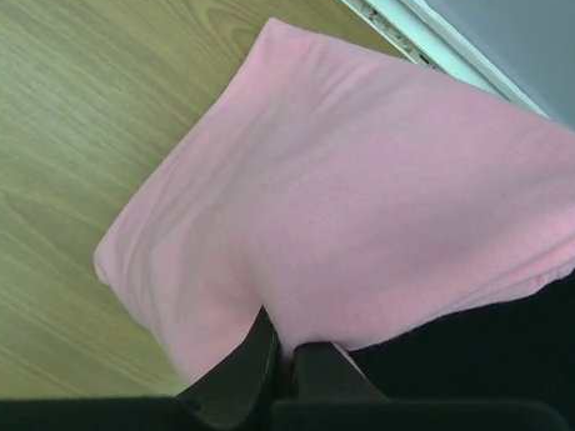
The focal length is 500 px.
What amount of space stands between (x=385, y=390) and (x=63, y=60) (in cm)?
29.2

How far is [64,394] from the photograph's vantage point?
32.5cm

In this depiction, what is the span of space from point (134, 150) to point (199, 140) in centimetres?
4.3

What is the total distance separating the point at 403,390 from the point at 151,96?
251mm

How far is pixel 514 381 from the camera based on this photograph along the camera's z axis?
32.2cm

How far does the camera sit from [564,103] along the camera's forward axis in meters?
0.355

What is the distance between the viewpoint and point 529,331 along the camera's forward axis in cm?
32.7

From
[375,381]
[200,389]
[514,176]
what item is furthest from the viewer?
[375,381]

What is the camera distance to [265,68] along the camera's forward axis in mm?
325

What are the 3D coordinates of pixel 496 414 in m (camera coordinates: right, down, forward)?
(0.014, 0.013, 0.032)

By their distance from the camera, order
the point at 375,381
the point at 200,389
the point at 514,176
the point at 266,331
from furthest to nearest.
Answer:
the point at 375,381
the point at 514,176
the point at 266,331
the point at 200,389

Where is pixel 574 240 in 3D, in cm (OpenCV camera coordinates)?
(9.1, 0.8, 15.1)

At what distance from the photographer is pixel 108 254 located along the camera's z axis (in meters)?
0.316

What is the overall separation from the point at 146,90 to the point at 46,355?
184 millimetres

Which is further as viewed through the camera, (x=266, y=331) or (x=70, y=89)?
(x=70, y=89)

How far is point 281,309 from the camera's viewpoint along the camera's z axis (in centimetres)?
12.6

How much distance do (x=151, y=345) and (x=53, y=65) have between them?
0.189 m

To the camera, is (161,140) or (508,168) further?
(161,140)

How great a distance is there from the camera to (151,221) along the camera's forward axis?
0.987 ft

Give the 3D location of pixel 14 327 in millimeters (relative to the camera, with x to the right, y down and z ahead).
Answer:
(-175, 73, 320)

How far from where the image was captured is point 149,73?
32.7 cm

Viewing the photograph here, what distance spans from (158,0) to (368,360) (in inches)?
10.49

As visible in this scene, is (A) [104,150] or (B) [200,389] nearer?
(B) [200,389]
